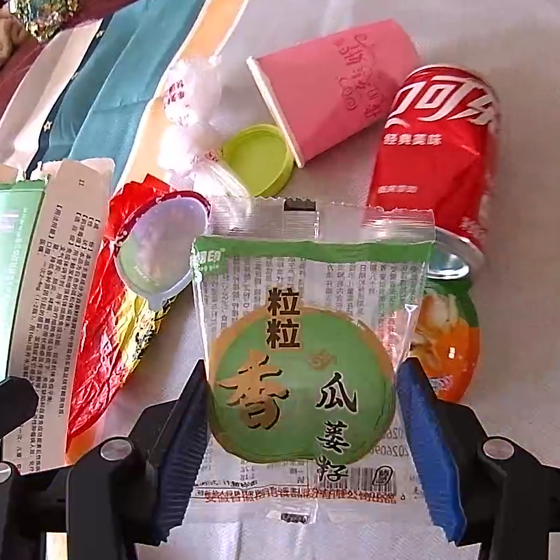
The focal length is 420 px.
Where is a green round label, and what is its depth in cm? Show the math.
Location: (304, 380)
Edge pixels: (210, 381), (392, 384)
Span in the image = sqrt((392 - 210)^2 + (384 - 381)^2) = 182 px
True span ≈ 4.8 cm
Depth = focal length * true span / span in the image = 420 * 4.8 / 182 = 11.1 cm
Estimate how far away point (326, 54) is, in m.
0.200
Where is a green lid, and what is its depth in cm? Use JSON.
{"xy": [259, 155], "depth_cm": 26.2}
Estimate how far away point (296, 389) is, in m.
0.104
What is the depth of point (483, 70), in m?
0.231
